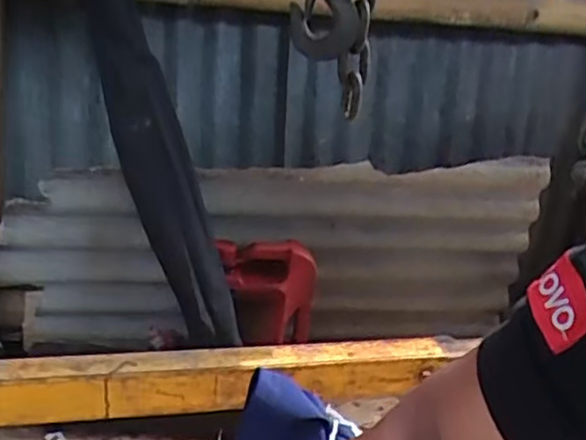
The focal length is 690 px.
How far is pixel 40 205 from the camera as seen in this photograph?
1152 mm

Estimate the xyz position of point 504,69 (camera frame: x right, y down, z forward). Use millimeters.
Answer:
(434, -307, 1449)

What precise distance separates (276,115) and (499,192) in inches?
21.61

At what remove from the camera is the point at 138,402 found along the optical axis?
1.018 metres

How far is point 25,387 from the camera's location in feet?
3.158

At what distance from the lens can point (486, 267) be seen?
4.632 ft

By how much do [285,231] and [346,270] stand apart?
0.158m

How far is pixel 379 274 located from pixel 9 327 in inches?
28.53

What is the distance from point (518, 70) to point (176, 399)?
955 millimetres

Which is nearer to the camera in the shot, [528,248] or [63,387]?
[63,387]

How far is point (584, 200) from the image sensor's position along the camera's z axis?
1.508 meters

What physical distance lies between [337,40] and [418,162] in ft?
2.613

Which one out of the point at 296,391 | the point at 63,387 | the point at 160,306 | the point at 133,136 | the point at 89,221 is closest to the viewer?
the point at 296,391

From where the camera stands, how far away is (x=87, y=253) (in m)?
1.246

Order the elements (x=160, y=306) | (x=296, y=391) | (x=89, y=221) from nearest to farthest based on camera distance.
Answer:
(x=296, y=391)
(x=89, y=221)
(x=160, y=306)

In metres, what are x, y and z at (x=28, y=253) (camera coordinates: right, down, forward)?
(-0.475, 0.061, 1.224)

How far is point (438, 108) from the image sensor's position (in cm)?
142.7

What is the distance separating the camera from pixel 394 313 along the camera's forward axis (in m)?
1.438

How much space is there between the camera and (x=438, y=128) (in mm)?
1445

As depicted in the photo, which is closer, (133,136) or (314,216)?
(133,136)

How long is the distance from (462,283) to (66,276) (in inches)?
30.65

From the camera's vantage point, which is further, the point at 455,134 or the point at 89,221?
the point at 455,134

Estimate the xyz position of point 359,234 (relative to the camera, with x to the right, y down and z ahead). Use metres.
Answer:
(0.122, 0.027, 1.283)
